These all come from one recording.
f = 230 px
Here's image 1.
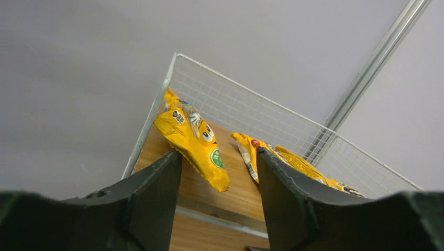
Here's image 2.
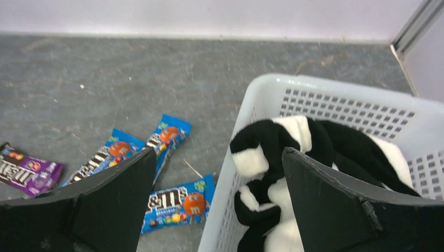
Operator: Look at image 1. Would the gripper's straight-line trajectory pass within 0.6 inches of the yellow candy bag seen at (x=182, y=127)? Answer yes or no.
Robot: No.
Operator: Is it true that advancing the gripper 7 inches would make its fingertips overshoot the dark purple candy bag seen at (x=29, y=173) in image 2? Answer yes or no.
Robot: Yes.
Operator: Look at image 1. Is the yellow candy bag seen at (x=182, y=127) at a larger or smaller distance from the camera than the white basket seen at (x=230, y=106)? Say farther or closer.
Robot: Closer.
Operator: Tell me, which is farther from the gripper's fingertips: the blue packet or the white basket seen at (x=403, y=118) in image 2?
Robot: The white basket.
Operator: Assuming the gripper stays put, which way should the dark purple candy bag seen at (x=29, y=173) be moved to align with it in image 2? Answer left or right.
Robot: Right.
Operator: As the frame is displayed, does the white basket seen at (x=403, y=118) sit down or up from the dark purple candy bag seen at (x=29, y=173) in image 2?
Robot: Up.
